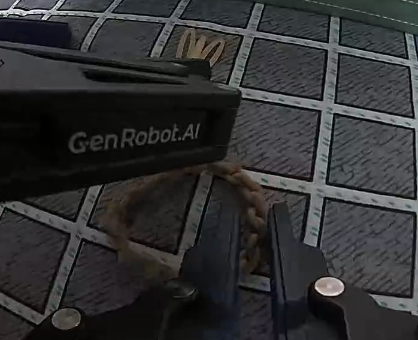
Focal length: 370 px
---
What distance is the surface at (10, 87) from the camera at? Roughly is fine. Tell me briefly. Roughly 6 cm from the viewpoint.
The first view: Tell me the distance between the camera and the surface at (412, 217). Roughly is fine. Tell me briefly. Estimated at 13 cm.
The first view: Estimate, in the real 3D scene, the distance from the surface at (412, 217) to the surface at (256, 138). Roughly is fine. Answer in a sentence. I get 7 cm.
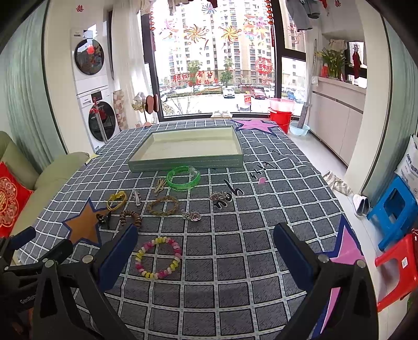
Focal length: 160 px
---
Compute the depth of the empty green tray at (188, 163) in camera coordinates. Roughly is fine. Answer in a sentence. I'd estimate 38 cm.
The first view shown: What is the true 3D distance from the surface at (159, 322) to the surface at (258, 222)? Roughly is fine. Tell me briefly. 7 cm
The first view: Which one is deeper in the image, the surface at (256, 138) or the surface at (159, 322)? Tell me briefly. The surface at (256, 138), I'd say.
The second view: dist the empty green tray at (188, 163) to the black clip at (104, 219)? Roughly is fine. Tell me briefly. Looks like 23 cm.
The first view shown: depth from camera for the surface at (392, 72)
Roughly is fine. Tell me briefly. Looks like 16 cm.
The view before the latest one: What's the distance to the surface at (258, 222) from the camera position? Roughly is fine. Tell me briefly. Somewhere near 13 cm.
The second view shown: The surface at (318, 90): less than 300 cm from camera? Yes.
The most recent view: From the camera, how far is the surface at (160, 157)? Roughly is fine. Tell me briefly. Looks like 44 cm.
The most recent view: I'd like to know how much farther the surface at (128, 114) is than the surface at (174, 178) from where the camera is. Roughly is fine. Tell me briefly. 159 cm, approximately.
